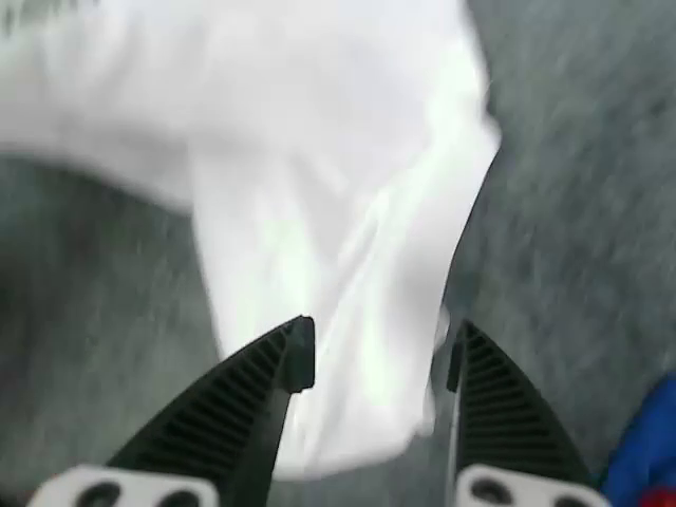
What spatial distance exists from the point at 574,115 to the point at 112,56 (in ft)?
0.71

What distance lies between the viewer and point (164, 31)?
210 millimetres

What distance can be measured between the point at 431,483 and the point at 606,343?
123 mm

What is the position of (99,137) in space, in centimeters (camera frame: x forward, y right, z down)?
(21.8, -11.4, -5.3)

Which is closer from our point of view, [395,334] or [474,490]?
[474,490]

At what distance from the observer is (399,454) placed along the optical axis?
26.3cm

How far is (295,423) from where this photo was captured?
0.835 ft

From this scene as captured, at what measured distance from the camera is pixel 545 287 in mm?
250

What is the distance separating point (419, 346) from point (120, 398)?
0.16m

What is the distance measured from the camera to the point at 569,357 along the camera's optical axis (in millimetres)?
259

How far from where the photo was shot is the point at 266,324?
243 mm

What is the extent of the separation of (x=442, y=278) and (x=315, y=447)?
114mm

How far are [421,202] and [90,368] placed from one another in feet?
0.61

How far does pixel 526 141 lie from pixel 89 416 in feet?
0.85

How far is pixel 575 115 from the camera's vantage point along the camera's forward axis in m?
0.23

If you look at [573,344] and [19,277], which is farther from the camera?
[573,344]

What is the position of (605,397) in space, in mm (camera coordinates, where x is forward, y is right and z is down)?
(265, 143, 80)

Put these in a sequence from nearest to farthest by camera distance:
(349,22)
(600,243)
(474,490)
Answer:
(474,490), (349,22), (600,243)

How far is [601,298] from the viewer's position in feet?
0.83

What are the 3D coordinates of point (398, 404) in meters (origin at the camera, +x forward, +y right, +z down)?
(0.257, 0.027, 0.081)

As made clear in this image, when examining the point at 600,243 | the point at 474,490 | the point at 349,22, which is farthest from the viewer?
the point at 600,243

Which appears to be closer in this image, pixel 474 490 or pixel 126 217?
pixel 474 490

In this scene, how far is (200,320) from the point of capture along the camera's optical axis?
9.43 inches
